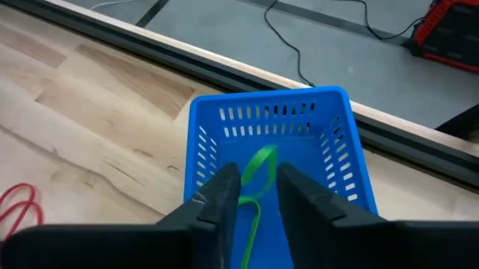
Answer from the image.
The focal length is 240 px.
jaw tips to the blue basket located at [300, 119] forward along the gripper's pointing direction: 4 inches
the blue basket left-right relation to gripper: Right
